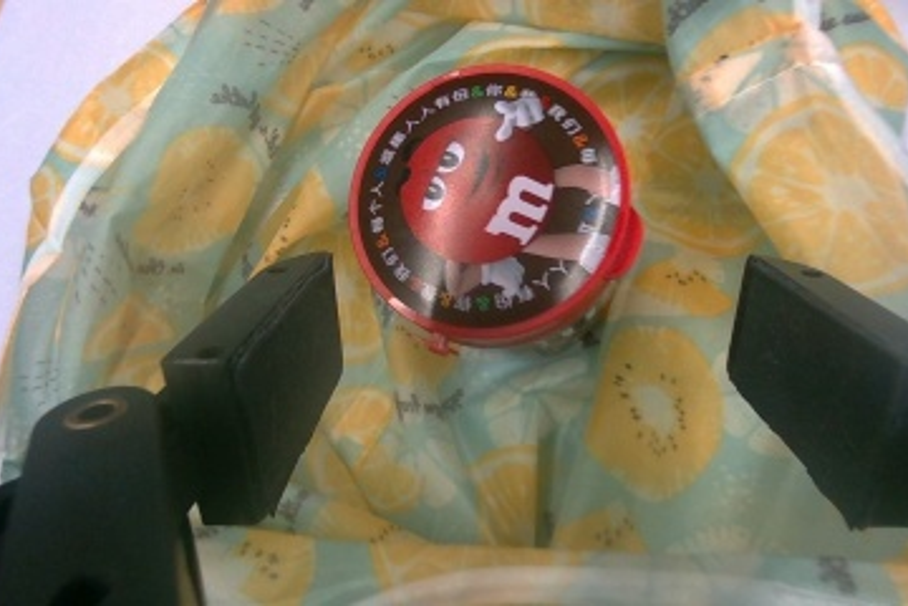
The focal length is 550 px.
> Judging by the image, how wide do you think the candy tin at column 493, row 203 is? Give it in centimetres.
The candy tin at column 493, row 203 is approximately 6.2 centimetres in width.
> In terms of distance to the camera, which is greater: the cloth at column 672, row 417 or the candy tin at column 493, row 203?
Comparing the candy tin at column 493, row 203 and the cloth at column 672, row 417, the more distant object is the cloth.
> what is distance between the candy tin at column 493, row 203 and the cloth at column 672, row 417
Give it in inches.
From the candy tin at column 493, row 203 to the cloth at column 672, row 417 it is 3.1 inches.
